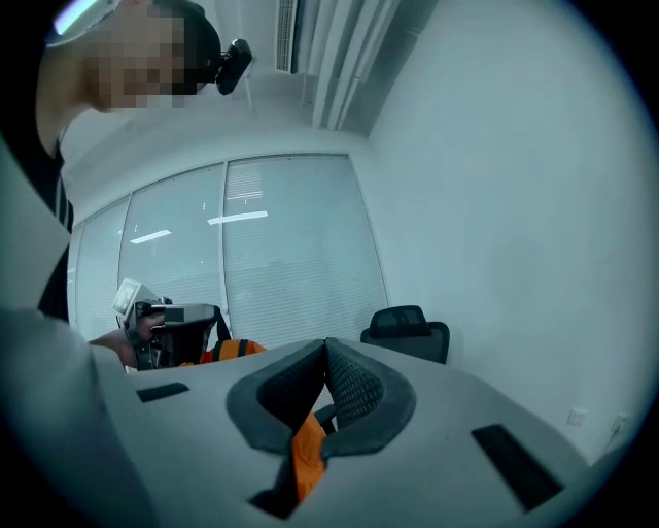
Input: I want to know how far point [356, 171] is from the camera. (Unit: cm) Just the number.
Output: 129.0
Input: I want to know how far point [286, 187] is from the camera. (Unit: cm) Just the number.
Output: 113.5
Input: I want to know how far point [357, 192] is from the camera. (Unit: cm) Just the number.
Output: 125.8
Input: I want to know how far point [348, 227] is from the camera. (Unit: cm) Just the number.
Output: 115.9
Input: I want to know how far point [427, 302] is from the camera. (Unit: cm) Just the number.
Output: 98.1
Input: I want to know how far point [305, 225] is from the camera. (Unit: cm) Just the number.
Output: 109.2
